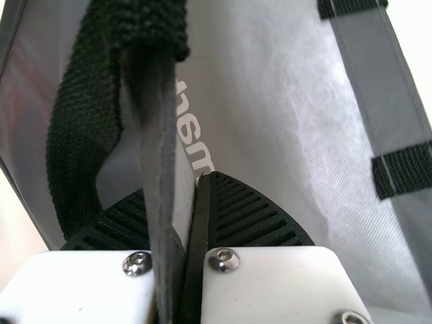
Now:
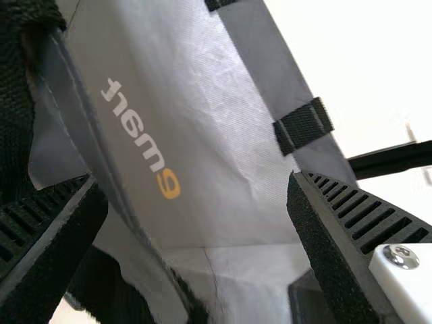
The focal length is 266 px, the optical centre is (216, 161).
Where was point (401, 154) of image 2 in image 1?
out of view
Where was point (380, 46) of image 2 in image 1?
out of view
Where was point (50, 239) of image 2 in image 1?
on the gripper
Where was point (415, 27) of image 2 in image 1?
out of view
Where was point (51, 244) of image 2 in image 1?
on the gripper
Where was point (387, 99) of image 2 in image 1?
out of view
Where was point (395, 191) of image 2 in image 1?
out of view
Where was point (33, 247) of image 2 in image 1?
on the gripper
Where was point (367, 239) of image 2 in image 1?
on the gripper
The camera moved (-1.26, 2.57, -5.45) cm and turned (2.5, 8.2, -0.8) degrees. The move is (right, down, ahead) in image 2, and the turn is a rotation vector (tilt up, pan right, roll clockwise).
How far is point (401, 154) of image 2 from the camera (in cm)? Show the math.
Same point in image 1: out of view, so can't triangulate
Depth ≈ 41.5 cm
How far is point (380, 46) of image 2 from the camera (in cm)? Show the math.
Same point in image 1: out of view, so can't triangulate
Depth ≈ 40.4 cm
